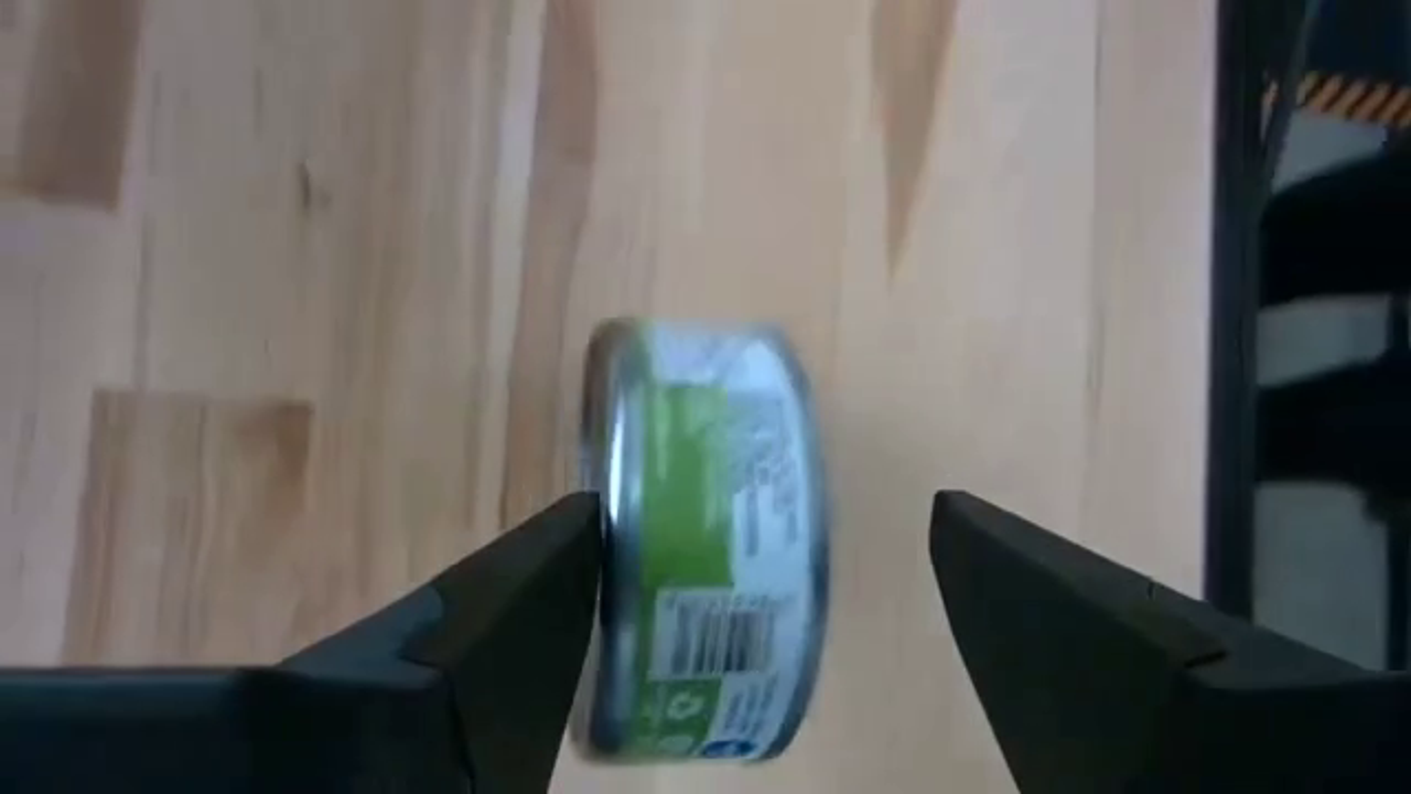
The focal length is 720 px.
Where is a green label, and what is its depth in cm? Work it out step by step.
Position in the image: (711, 561)
Opposite edges: (641, 569), (731, 573)
Size in the image = sqrt((731 - 641)^2 + (573 - 569)^2) = 90 px
Real size: about 1.3 cm
Depth = focal length * real size / size in the image = 720 * 1.3 / 90 = 10.4 cm
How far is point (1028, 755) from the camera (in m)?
0.081
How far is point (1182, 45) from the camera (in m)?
0.237
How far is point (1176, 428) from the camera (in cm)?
23.0
